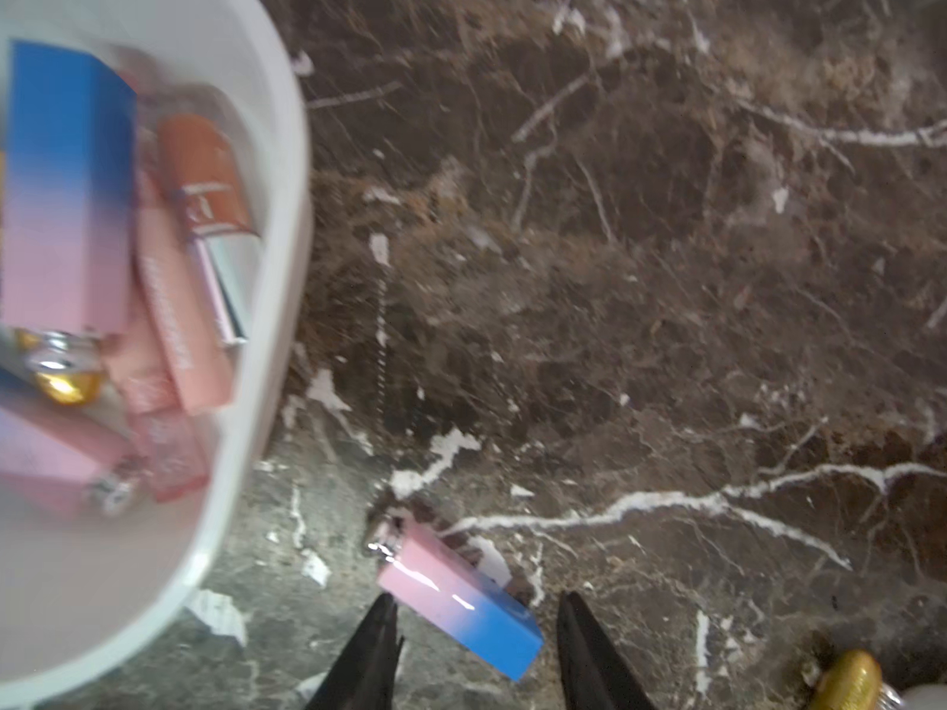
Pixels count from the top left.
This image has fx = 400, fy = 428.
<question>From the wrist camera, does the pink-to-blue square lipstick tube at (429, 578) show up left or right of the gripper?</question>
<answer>Measured against the claw, the pink-to-blue square lipstick tube at (429, 578) lies left.</answer>
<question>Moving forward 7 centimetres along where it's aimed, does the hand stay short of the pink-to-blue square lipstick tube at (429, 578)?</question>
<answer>no</answer>
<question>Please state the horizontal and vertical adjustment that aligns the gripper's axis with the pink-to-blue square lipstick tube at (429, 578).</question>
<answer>Aligning the claw with the pink-to-blue square lipstick tube at (429, 578) in the gripper frame takes 1.8 centimetres to the left and 4.8 centimetres down.</answer>
